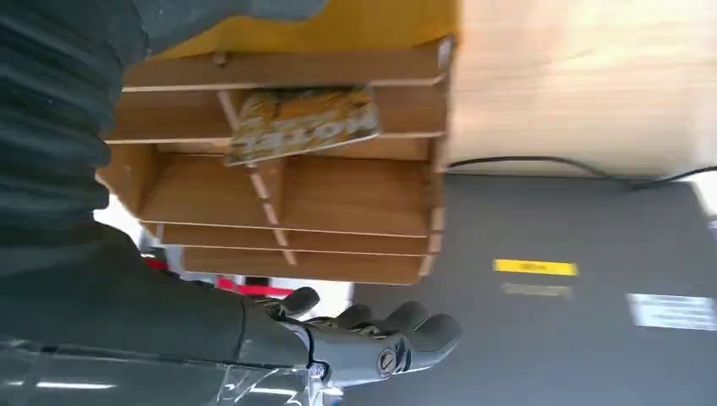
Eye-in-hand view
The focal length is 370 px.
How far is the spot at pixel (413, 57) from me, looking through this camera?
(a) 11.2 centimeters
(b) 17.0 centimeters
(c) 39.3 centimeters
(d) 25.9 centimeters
b
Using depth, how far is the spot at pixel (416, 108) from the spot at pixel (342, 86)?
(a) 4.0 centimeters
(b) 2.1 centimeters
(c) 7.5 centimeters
a
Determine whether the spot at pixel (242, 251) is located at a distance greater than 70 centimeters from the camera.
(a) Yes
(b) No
b
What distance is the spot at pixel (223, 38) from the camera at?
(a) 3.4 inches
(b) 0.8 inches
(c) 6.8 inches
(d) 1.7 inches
c
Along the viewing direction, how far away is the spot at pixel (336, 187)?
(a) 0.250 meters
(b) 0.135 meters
a
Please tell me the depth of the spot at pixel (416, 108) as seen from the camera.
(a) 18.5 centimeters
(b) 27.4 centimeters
a
